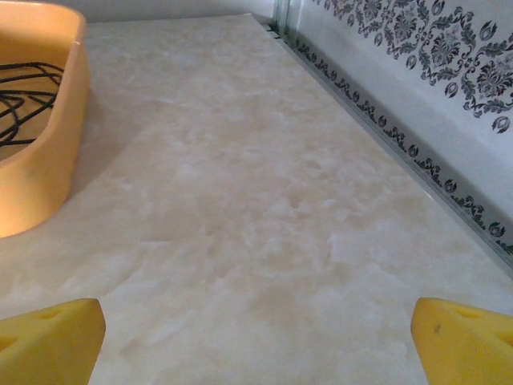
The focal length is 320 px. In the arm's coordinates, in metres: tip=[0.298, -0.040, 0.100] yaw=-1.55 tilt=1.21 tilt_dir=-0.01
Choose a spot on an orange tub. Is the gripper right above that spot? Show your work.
Orange tub: at (40, 32)
Where the gripper would land: below the image
Error right in the image ≈ -0.209 m
Error up in the image ≈ 0.290 m
Image right, in the arm's axes = (cos(yaw), sin(yaw)) = (cos(-1.55), sin(-1.55)) = (0.021, -1.000)
Image up, in the arm's axes = (-sin(yaw), cos(yaw)) = (1.000, 0.021)
Move = error right × image right + error up × image up = -0.209 × (0.021, -1.000) + 0.290 × (1.000, 0.021) = (0.286, 0.215) m
Goal = tip + move = (0.298, -0.040) + (0.286, 0.215) = (0.584, 0.175) m
Length of the move = √(0.286² + 0.215²) = 0.358 m
Lined up (within 0.02 m)? 0.358 ≥ 0.02, so no
